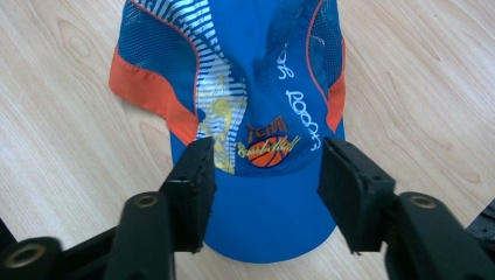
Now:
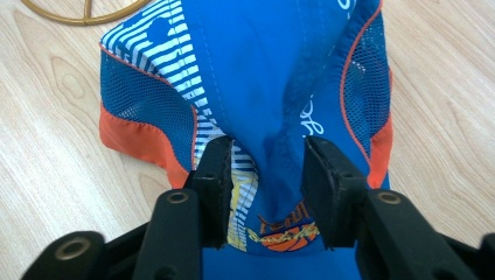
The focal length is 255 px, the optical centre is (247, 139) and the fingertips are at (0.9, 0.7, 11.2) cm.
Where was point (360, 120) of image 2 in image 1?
[320, 71]
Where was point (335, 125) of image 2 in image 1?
[302, 73]
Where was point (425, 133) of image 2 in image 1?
[371, 95]
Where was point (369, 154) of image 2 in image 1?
[328, 100]
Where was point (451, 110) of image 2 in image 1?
[390, 78]
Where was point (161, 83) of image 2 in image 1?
[173, 31]
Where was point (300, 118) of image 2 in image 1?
[277, 63]
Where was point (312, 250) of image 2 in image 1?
[285, 169]
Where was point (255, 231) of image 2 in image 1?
[243, 143]
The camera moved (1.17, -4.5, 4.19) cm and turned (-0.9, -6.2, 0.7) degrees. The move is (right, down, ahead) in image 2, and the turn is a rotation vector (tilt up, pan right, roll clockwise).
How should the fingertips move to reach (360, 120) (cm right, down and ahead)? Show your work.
Same point in image 1: (320, 71)
Lens distortion: small
With the camera's turn undone = (320, 71) rotated by (0.9, 6.2, -0.7) degrees = (350, 63)
Disparity in y = 63 - 120 = -57 px
Pixels from centre = 63 - 139 = -76 px
Depth = (focal length × move down - pixels from centre × move ahead) / disparity = (255 × (-4.5) - (-76) × 4.19) / (-57) = (-1147.5 - (-318.44)) / (-57) = -829.06 / (-57) = 14.5 cm
Right of the camera = (x - centre x) × depth / focal length = (360 - 247) × 14.5 / 255 = 6.4 cm
Down from the camera = (y - centre y) × depth / focal length = (120 - 139) × 14.5 / 255 = -1.1 cm
From the fingertips = (right, down, depth) - fingertips = (6.4, -1.1, 14.5) - (0.9, 0.7, 11.2) = (5.5, -1.8, 3.3) cm
If I closed now, would that point be between the fingertips? no
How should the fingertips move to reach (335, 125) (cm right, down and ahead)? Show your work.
Same point in image 1: (302, 73)
Lens distortion: small
With the camera's turn undone = (302, 73) rotated by (0.9, 6.2, -0.7) degrees = (331, 66)
Disparity in y = 66 - 125 = -59 px
Pixels from centre = 66 - 139 = -73 px
Depth = (focal length × move down - pixels from centre × move ahead) / disparity = (255 × (-4.5) - (-73) × 4.19) / (-59) = (-1147.5 - (-305.87)) / (-59) = -841.63 / (-59) = 14.3 cm
Right of the camera = (x - centre x) × depth / focal length = (335 - 247) × 14.3 / 255 = 4.9 cm
Down from the camera = (y - centre y) × depth / focal length = (125 - 139) × 14.3 / 255 = -0.8 cm
From the fingertips = (right, down, depth) - fingertips = (4.9, -0.8, 14.3) - (0.9, 0.7, 11.2) = (4.0, -1.5, 3.1) cm
If I closed now, would that point be between the fingertips? no
